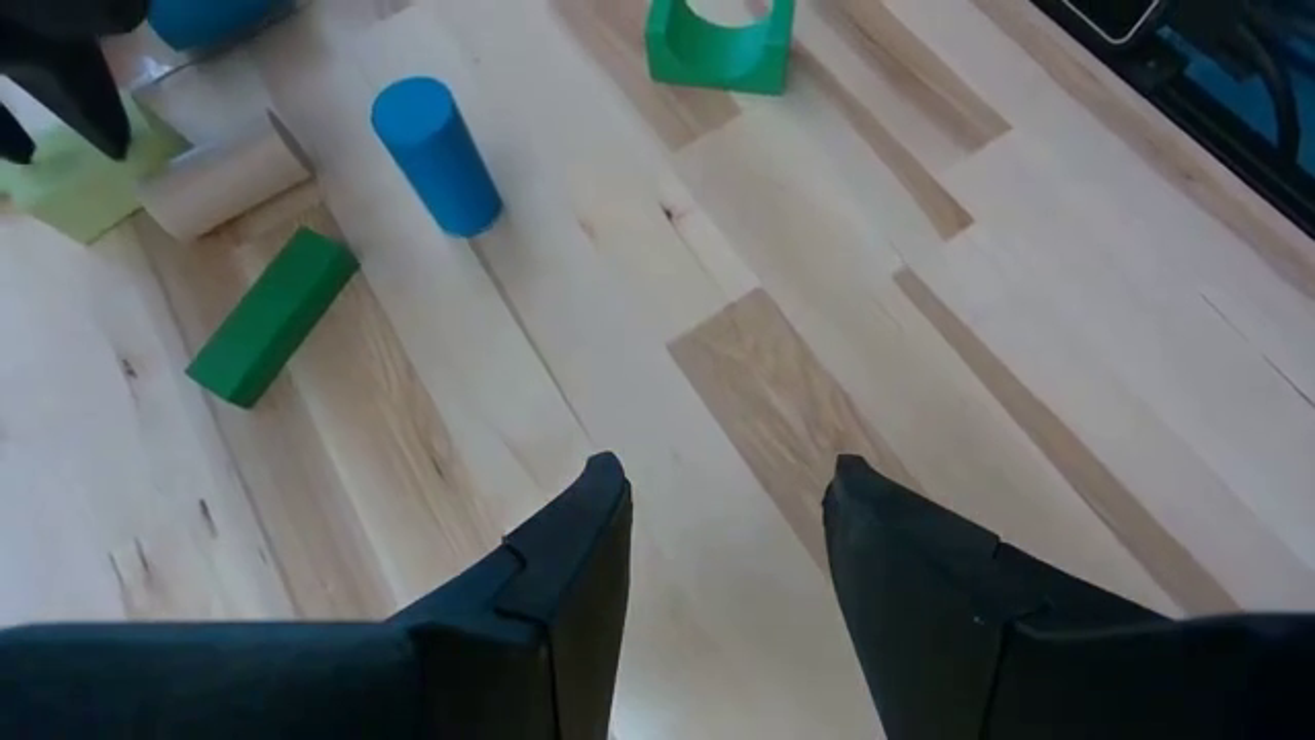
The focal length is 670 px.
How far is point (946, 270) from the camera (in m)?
0.260
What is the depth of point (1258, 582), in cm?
21.6
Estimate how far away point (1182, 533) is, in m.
0.223
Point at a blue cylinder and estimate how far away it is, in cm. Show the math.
Location: (438, 157)
Edges: (393, 83), (489, 227)
Apparent size = sqrt((489 - 393)^2 + (227 - 83)^2) = 173 px
Actual size ≈ 6.4 cm
Depth = focal length * actual size / apparent size = 670 * 6.4 / 173 = 24.8 cm
